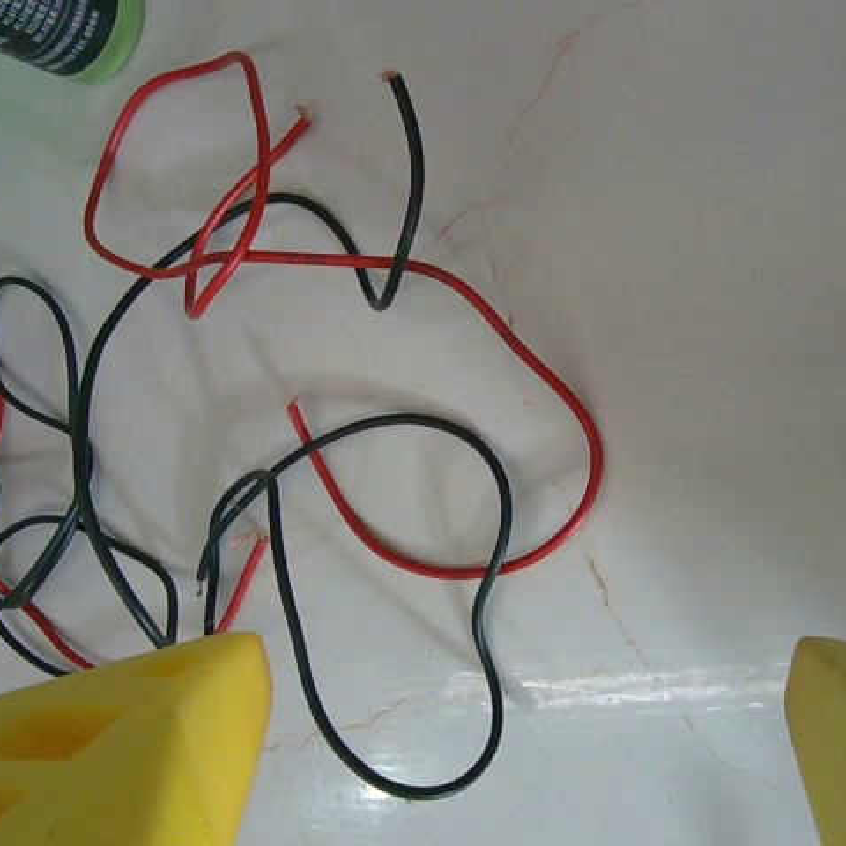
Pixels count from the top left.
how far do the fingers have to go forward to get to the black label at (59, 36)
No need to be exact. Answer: 7 in
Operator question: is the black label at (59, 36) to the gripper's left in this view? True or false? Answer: true
